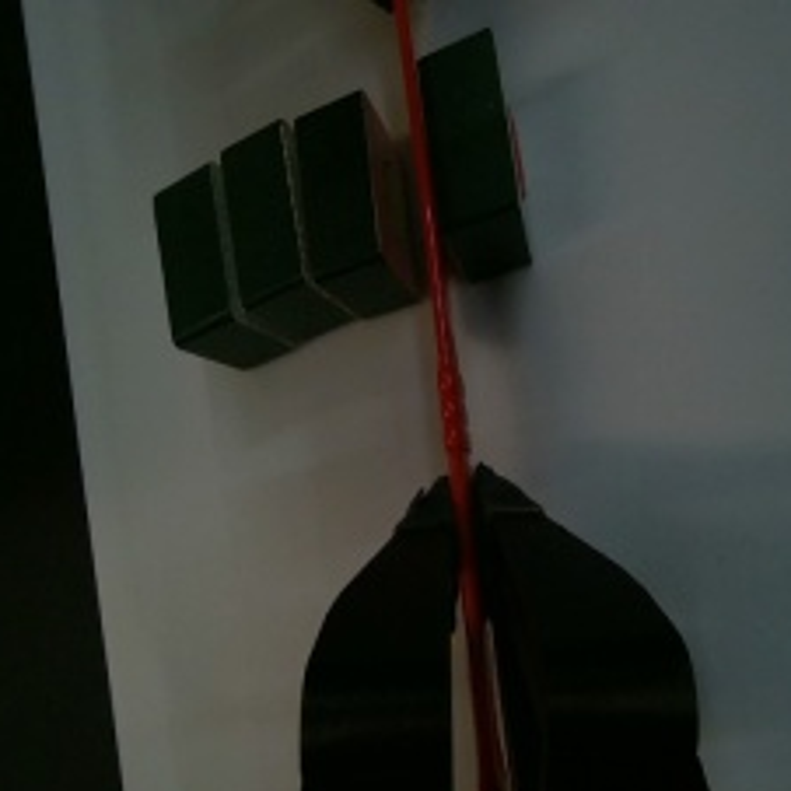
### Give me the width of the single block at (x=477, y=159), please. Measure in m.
0.021 metres.

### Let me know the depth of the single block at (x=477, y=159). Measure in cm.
13.7 centimetres.

